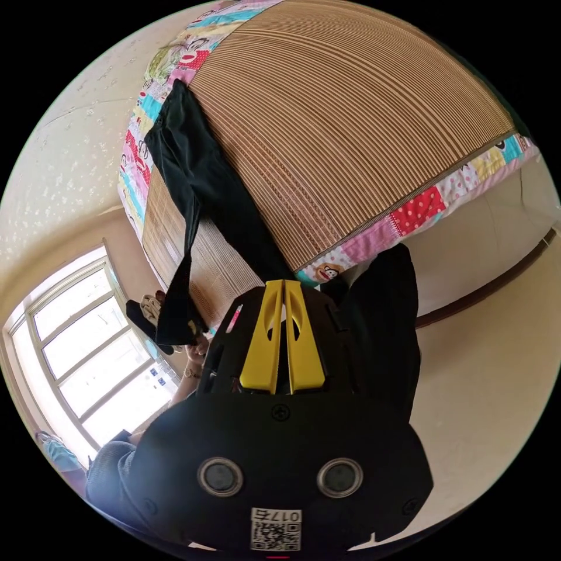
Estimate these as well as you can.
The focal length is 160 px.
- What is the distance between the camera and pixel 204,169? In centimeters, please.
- approximately 30.0 cm
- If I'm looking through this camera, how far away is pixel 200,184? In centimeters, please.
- approximately 31.7 cm
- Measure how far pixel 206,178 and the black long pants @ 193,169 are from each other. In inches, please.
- approximately 2.6 in
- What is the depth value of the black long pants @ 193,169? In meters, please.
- approximately 0.311 m
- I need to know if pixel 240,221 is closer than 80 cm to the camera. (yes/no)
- yes
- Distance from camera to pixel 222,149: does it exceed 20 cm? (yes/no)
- yes
